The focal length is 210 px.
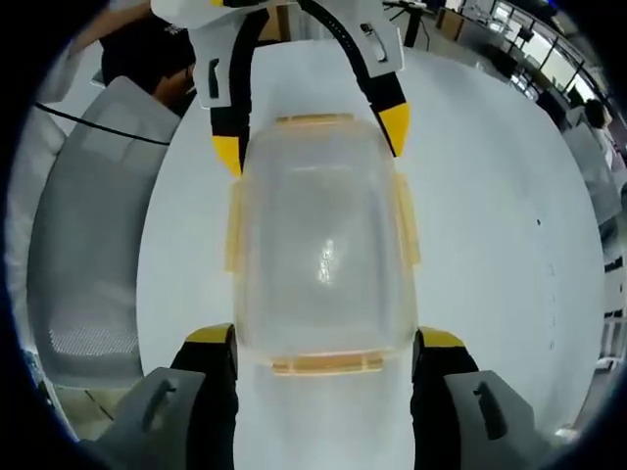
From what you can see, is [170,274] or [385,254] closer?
[385,254]

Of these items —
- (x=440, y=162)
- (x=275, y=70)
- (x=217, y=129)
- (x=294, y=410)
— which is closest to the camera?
(x=217, y=129)

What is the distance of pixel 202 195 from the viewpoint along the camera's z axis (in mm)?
214

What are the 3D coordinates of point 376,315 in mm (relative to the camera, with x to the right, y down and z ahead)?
(42, 58, 145)

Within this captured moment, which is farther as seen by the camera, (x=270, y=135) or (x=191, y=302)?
(x=191, y=302)

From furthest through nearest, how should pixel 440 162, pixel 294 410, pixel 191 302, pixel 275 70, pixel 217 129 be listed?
pixel 275 70
pixel 440 162
pixel 191 302
pixel 294 410
pixel 217 129

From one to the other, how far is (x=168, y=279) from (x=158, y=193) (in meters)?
0.127

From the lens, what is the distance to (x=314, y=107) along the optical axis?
9.70 inches

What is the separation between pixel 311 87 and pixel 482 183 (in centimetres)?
28.8

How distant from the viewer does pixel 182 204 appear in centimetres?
21.2

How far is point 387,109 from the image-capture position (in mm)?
103

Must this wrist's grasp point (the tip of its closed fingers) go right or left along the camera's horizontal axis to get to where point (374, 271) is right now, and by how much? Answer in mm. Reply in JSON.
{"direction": "right", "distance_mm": 30}

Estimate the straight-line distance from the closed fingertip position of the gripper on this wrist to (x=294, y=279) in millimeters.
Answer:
51

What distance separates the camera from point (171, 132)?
10.25 inches

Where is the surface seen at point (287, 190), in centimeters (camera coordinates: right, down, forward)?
(-3.0, -4.3, 17.9)

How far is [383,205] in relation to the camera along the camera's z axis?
17.3cm

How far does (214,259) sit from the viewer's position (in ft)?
0.630

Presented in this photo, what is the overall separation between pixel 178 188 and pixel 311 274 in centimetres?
21.0

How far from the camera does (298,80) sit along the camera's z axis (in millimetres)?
271

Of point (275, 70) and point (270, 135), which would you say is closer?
point (270, 135)

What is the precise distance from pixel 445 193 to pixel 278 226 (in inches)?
7.34

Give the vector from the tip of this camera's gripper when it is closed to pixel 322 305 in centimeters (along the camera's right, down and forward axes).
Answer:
(-1.0, -0.5, 2.4)

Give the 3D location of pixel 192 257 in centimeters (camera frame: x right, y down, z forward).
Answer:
(-13.9, 2.0, 19.3)

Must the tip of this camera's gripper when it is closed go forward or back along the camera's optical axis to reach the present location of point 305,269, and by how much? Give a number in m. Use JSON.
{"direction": "forward", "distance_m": 0.034}

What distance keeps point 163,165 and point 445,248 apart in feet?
1.288

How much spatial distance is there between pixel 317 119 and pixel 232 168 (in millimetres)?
80

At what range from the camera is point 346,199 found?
0.578 ft
